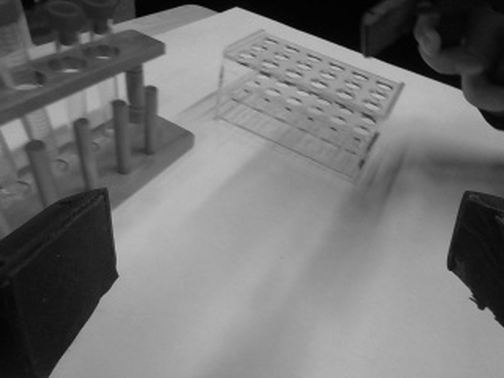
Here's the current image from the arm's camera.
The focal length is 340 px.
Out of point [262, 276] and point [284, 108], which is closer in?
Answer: point [262, 276]
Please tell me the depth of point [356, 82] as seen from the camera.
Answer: 31 cm
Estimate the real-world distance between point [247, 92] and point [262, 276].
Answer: 19 cm
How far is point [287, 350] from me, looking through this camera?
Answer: 20 cm
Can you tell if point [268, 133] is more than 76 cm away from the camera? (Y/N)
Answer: N
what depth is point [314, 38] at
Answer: 58 cm
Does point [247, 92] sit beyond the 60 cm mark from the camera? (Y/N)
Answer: N
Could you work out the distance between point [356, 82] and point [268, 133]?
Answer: 10 cm
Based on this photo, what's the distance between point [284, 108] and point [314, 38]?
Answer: 30 cm
